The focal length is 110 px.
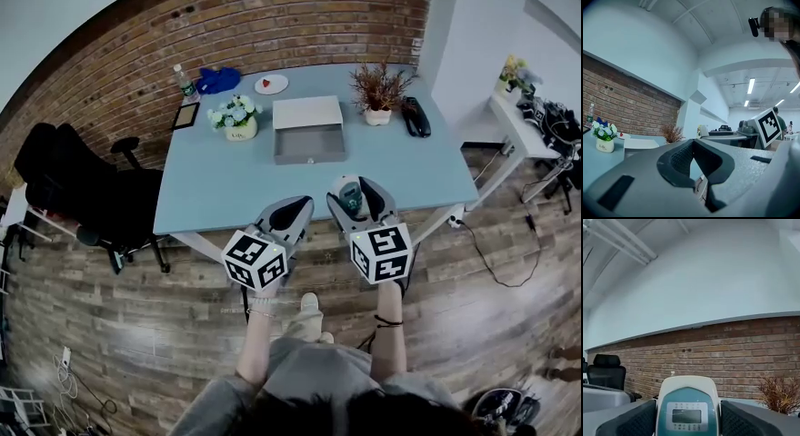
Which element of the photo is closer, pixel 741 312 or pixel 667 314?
pixel 741 312

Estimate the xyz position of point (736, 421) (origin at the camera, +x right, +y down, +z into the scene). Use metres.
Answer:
(0.032, 0.062, 0.052)

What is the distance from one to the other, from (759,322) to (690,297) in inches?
27.45

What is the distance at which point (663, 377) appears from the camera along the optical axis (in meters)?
1.13

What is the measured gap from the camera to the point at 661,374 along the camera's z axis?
1.15 metres

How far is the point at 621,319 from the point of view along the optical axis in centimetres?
170.1

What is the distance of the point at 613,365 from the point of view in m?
1.17

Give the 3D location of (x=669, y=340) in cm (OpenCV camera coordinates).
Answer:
(-26.4, 15.1, 123.9)

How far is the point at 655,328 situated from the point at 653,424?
1.22 metres

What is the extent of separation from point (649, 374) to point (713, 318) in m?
1.08

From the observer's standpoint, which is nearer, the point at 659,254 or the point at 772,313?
the point at 772,313

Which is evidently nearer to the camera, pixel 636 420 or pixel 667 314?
pixel 636 420

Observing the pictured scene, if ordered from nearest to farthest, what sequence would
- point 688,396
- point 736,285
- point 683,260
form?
point 688,396, point 736,285, point 683,260

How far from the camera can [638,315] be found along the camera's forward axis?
1468 millimetres

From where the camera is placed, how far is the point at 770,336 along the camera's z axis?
0.78 metres

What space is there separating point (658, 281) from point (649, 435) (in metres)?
1.65

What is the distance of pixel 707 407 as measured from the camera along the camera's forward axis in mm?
72

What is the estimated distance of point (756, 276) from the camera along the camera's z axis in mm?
859

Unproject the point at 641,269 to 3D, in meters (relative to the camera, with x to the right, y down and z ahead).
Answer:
(-0.923, -1.144, 1.874)

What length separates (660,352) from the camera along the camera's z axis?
4.118 ft

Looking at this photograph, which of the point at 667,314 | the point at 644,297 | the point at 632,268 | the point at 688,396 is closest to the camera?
the point at 688,396

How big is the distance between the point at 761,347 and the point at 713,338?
0.43 metres

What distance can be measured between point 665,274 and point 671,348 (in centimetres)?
102.6
